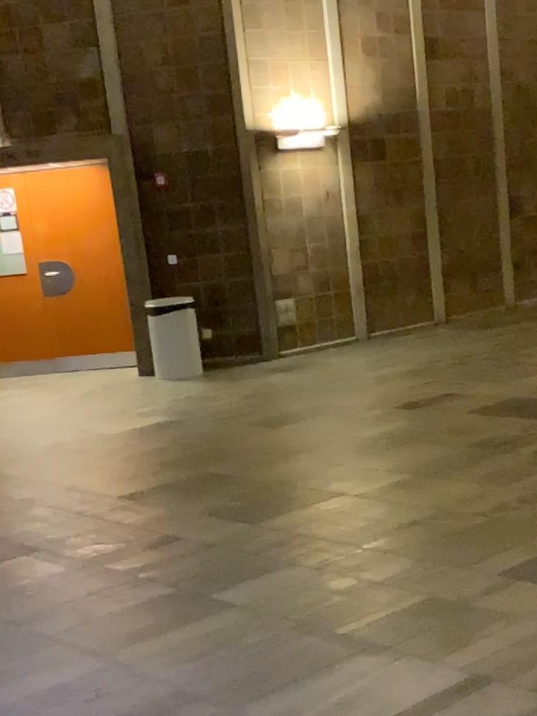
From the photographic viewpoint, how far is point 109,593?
4.66 meters

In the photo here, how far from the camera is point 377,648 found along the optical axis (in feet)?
12.4

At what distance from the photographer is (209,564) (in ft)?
16.0

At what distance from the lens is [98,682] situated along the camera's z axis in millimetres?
3764

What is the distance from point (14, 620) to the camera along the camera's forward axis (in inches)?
175
